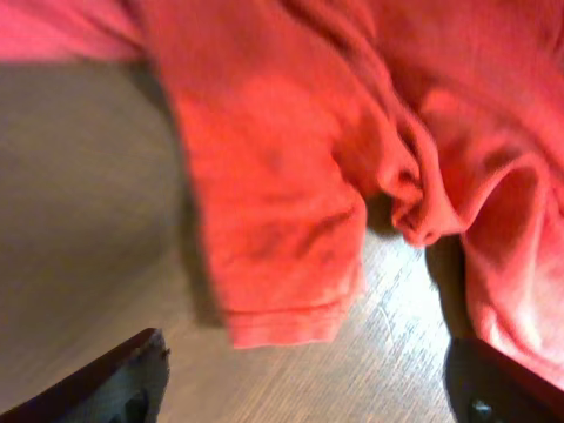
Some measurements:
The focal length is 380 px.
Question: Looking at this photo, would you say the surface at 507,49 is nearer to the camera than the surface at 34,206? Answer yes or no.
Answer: No

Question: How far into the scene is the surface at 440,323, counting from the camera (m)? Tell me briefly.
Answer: Somewhere near 0.201 m.

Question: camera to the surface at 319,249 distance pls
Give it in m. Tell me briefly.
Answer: Roughly 0.171 m.

